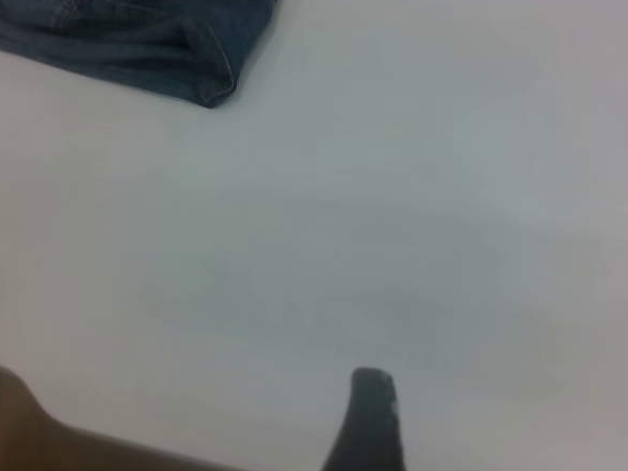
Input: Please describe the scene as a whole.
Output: A smooth, pale surface fills most of the view and is largely empty. A piece of dark blue denim with visible seams enters from the upper left corner. A blurry dark part, apparently of the gripper, rises from the bottom edge, and a brown area is visible in the lower left corner.
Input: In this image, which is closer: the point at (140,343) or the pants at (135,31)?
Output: point at (140,343)
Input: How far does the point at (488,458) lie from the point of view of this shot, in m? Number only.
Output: 0.377
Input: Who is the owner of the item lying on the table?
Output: The photo cannot show this.
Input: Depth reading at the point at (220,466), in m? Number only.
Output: 0.381
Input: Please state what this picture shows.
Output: The picture shows a mostly bare, pale surface with part of a dark blue denim item at the upper left and a blurry dark gripper part at the bottom.
